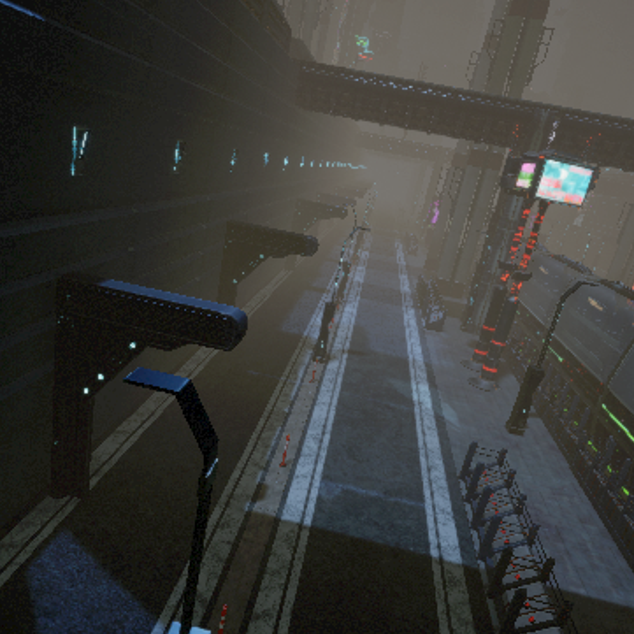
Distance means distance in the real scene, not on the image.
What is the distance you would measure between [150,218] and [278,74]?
14.2 metres

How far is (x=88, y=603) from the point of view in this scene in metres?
9.21

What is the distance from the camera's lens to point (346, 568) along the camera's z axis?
11.5 meters

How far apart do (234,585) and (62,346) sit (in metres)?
5.71

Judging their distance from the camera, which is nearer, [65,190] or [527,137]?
[65,190]

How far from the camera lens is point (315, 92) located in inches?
1200

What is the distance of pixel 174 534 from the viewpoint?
1136cm

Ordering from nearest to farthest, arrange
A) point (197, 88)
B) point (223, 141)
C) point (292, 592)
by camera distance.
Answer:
point (292, 592)
point (197, 88)
point (223, 141)

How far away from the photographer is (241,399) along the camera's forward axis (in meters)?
18.4

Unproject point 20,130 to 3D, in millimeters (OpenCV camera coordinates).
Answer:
(-4739, -2924, 9009)

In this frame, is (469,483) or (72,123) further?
(469,483)

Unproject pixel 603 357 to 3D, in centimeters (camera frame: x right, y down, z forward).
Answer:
(1284, 194, 2597)

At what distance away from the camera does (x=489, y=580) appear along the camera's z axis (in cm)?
1197

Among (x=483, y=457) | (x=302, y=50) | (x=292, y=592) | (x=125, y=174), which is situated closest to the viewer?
(x=292, y=592)

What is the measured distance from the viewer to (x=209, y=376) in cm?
1968

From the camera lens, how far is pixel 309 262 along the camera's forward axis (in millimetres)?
45192

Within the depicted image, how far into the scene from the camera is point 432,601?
11.1 meters

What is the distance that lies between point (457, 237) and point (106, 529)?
34.9 metres

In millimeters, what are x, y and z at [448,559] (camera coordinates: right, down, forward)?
(2970, 5535, 12475)

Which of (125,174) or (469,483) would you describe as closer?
(125,174)

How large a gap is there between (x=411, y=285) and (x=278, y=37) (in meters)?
22.1

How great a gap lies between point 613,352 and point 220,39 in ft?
66.3

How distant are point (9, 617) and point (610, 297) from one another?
27493mm
